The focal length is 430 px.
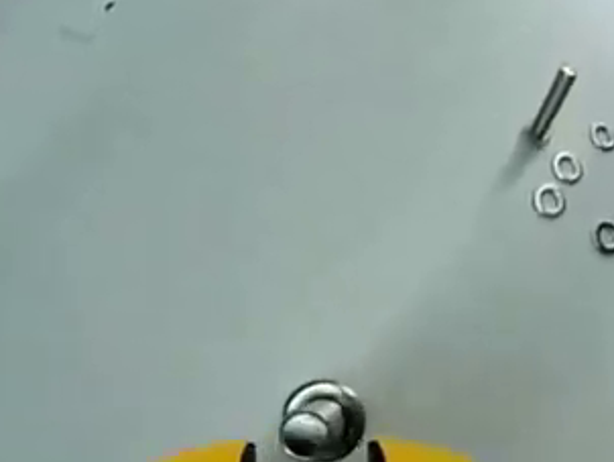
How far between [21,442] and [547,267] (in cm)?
33.0

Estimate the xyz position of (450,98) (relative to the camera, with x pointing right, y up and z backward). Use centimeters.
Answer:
(8.5, 8.0, -23.9)

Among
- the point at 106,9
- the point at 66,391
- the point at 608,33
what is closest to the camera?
the point at 66,391

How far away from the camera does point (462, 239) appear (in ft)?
0.691

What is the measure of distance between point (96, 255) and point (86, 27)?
0.231 m

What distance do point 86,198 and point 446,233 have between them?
0.222m

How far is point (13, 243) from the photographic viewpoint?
257 millimetres

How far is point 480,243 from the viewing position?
0.208 metres

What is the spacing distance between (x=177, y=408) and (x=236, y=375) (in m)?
0.038

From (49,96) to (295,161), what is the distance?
229 mm

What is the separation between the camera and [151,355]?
0.705 ft

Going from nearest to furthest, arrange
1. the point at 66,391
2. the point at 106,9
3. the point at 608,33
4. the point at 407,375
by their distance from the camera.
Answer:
1. the point at 407,375
2. the point at 66,391
3. the point at 608,33
4. the point at 106,9

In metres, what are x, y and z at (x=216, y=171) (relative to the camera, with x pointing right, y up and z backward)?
(-0.052, 0.035, -0.246)

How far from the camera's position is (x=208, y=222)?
0.236 m

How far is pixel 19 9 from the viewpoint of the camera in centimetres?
37.7

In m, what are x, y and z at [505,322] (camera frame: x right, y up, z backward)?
(0.098, -0.044, -0.193)

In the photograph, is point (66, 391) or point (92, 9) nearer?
point (66, 391)

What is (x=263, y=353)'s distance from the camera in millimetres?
207

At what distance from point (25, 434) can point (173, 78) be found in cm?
26.0

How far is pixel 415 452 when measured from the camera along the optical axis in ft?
0.294

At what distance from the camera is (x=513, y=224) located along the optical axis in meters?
0.209

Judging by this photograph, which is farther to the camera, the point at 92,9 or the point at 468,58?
the point at 92,9

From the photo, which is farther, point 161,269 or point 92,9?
point 92,9
